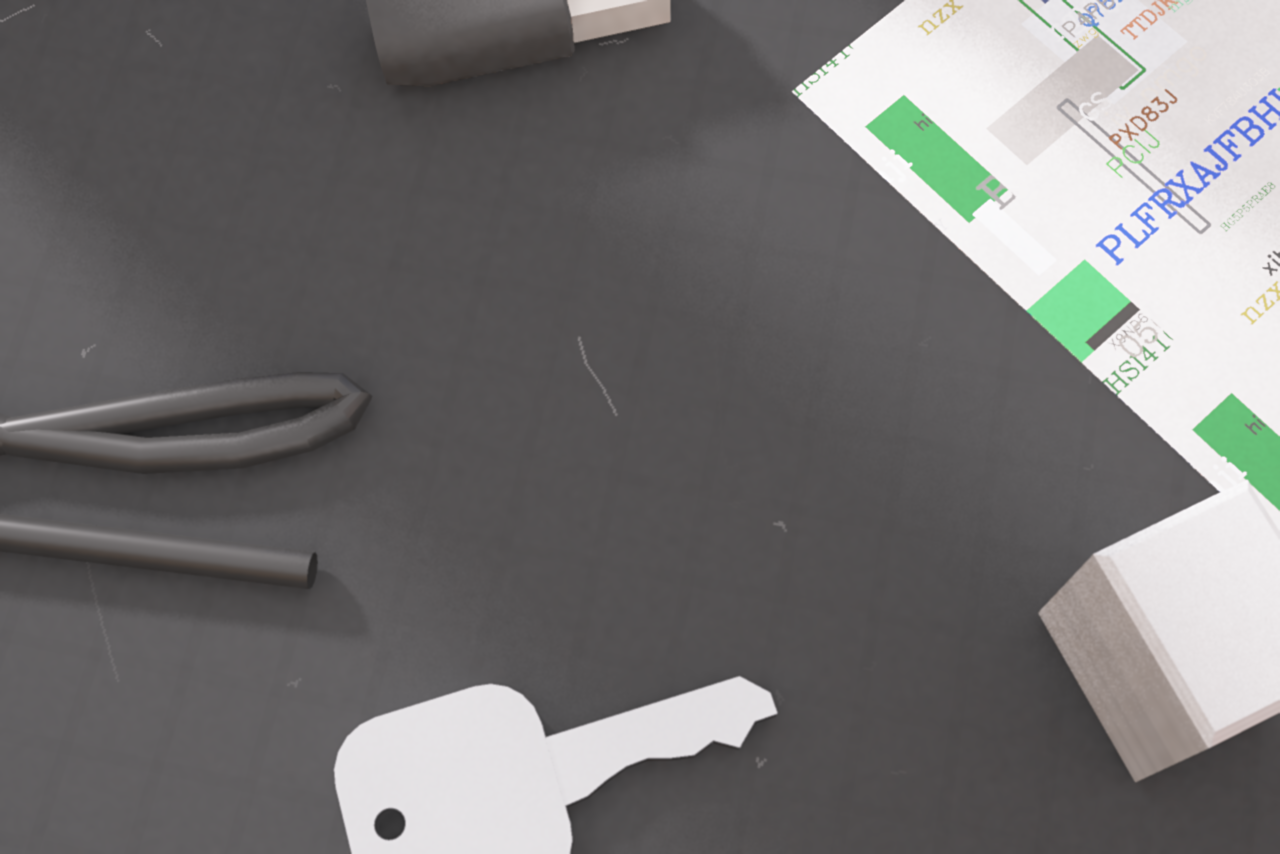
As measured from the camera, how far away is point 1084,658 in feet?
0.641

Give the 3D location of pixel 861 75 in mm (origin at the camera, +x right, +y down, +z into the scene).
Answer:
(33, -52, 233)

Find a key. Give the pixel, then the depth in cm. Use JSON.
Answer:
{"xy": [508, 766], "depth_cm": 19.7}

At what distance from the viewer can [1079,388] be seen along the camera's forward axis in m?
0.216

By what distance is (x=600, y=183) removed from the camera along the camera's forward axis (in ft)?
0.750

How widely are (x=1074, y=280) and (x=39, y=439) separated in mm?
143

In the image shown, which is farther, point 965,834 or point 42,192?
point 42,192

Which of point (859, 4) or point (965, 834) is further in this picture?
point (859, 4)

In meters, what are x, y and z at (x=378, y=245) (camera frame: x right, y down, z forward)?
(-0.037, -0.026, 0.226)

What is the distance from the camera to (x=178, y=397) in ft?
0.700

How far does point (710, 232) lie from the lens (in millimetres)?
225

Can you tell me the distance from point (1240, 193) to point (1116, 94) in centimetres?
2.3

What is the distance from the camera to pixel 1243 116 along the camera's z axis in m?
0.230

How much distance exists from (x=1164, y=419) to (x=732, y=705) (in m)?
0.071

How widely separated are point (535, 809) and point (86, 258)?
10.2cm

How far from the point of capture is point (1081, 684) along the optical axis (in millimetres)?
201

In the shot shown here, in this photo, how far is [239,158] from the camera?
231mm
